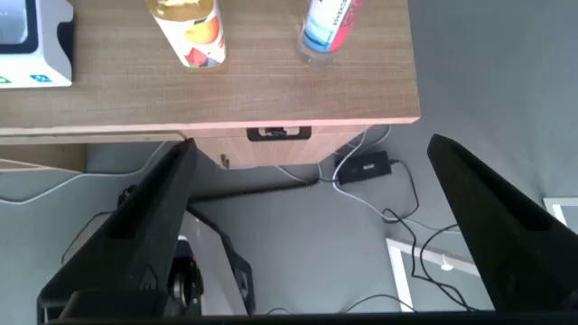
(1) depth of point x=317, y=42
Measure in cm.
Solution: ~34.8 cm
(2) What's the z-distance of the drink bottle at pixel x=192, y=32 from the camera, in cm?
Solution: ~29.6 cm
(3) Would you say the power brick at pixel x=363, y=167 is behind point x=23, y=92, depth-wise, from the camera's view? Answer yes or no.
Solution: yes
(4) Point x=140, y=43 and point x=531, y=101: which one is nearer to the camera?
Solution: point x=140, y=43
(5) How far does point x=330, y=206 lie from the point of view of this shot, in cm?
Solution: ~120.5 cm
